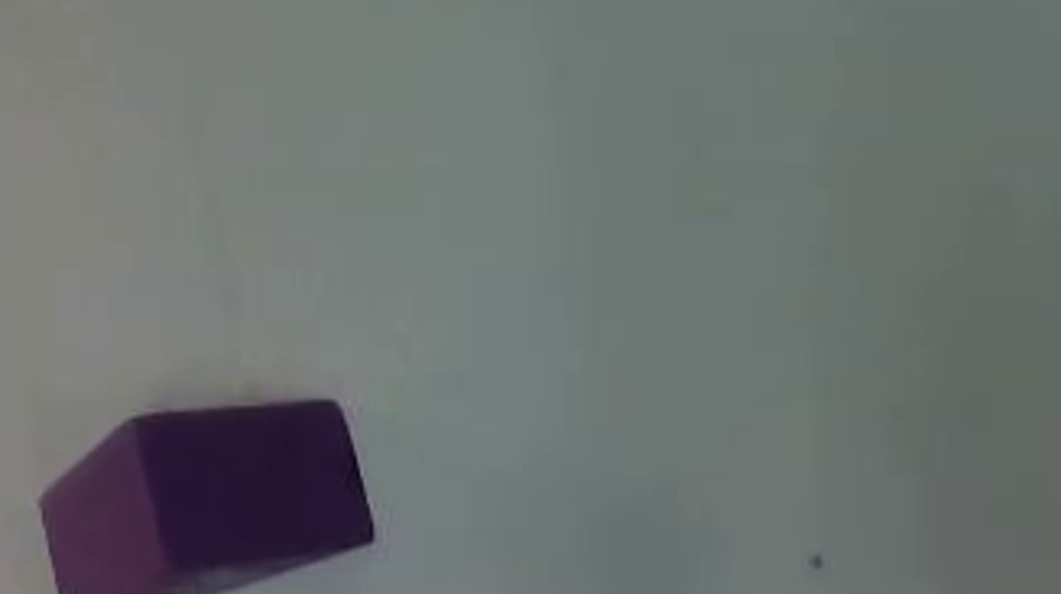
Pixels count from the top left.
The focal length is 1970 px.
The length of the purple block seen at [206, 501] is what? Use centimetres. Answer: 5.8
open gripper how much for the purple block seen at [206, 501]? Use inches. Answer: 1.3
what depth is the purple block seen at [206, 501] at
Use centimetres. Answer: 34.9
